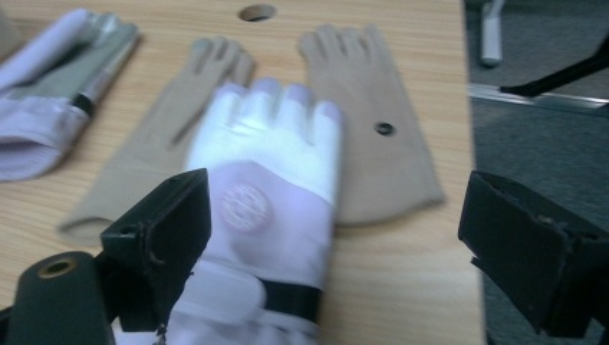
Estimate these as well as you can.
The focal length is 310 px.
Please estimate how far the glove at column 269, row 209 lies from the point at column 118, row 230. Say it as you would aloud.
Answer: twelve centimetres
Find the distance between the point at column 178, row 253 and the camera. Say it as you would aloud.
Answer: eight centimetres
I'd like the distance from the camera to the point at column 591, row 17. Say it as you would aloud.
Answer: one hundred fifty-six centimetres
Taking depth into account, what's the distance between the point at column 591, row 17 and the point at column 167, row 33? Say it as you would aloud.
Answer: two hundred eight centimetres
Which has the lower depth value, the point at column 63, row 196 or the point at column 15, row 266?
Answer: the point at column 15, row 266
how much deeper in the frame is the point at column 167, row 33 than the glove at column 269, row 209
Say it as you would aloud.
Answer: twenty centimetres
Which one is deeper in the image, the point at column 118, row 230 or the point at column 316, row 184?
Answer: the point at column 316, row 184
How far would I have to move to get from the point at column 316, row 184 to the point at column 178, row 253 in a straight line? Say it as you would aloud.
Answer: twelve centimetres
